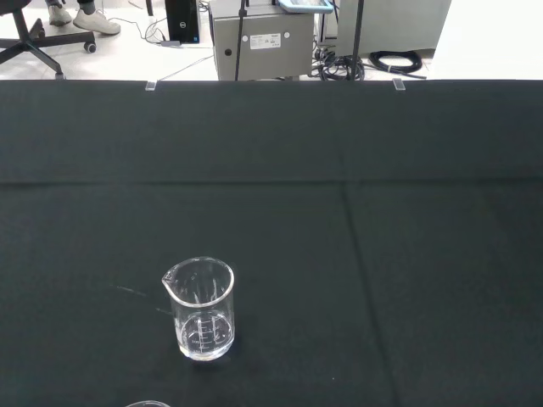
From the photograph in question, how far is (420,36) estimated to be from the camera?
7.864 feet

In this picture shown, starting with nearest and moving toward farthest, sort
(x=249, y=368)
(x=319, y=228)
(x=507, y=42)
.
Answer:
(x=249, y=368)
(x=319, y=228)
(x=507, y=42)

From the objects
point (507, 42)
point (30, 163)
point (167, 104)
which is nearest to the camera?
point (30, 163)

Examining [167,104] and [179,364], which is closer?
[179,364]

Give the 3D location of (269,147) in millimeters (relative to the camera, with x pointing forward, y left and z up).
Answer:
(880, 8, 96)

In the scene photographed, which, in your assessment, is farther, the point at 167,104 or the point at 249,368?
the point at 167,104

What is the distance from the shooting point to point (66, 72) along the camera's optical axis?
2.47 m

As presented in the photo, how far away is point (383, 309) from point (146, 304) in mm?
284

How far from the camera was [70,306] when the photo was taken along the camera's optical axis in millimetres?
622

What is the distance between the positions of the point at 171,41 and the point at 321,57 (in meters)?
0.82

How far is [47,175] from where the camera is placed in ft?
2.68

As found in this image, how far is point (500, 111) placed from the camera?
977 mm

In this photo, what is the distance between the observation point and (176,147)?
87.9cm

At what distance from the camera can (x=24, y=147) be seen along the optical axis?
87.2 centimetres

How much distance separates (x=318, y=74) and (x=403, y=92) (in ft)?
4.75

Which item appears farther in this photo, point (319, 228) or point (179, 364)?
point (319, 228)

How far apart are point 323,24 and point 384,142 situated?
1.71 metres

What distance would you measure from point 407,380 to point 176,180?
45.0 centimetres

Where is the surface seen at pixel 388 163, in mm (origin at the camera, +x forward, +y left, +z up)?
(850, -187, 68)

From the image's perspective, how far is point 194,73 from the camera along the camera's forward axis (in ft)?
8.17

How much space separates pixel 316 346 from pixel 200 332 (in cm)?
13.4

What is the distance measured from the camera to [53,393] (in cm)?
53.8

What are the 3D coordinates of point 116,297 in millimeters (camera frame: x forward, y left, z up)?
(634, 191, -113)
